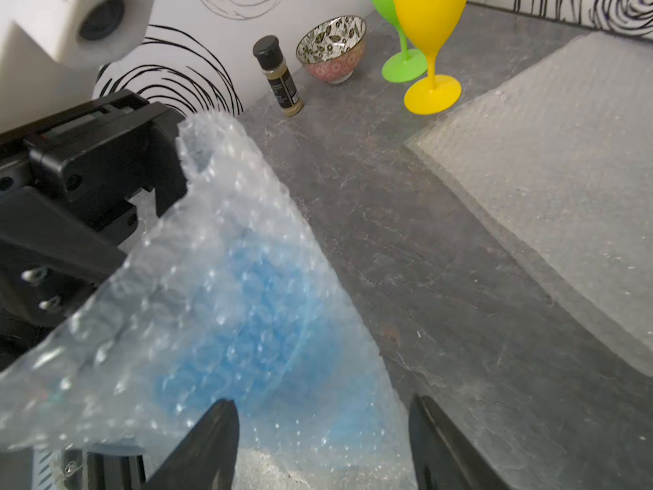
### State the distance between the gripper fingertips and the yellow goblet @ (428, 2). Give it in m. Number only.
0.357

